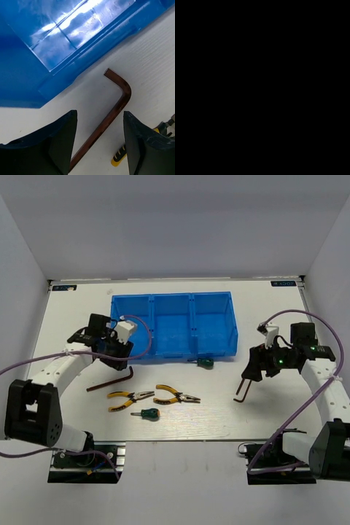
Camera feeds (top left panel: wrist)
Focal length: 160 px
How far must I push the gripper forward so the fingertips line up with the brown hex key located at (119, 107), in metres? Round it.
0.04 metres
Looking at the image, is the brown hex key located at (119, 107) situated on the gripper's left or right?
right
